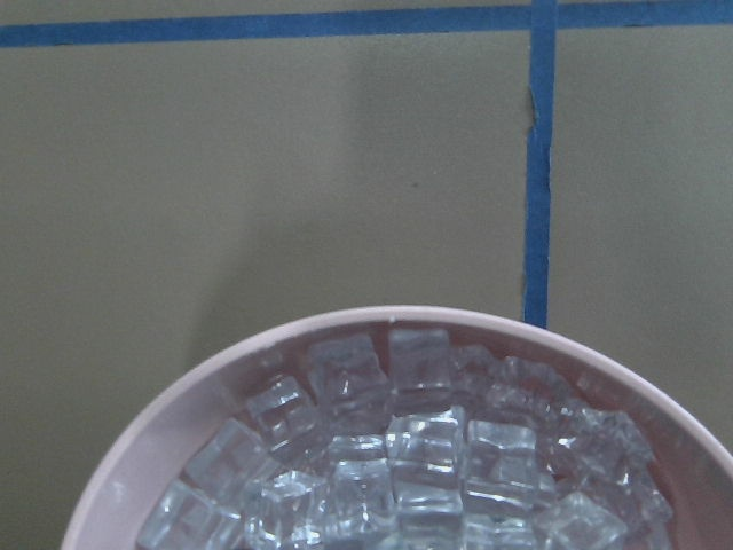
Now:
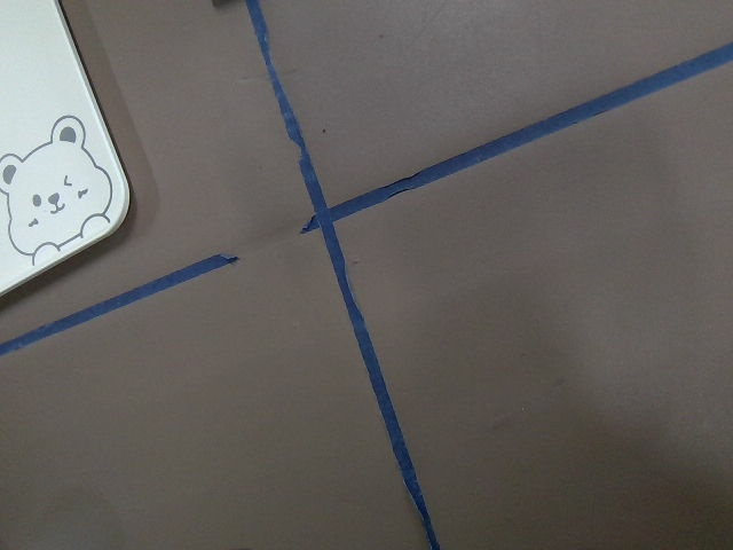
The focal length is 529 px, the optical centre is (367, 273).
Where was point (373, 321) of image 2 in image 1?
out of view
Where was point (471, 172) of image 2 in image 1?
out of view
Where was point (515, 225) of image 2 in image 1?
out of view
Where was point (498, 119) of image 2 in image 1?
out of view
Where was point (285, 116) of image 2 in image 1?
out of view
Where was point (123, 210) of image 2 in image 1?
out of view
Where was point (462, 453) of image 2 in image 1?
out of view
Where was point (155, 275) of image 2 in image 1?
out of view
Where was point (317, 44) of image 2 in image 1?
out of view
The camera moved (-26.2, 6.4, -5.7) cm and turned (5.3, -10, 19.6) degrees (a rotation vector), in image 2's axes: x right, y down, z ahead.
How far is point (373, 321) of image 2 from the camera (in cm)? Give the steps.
Same point in image 1: out of view, so can't triangulate
Estimated depth ≈ 36.7 cm
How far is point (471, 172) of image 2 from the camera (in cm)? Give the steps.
Same point in image 1: out of view, so can't triangulate
Estimated depth ≈ 34.7 cm
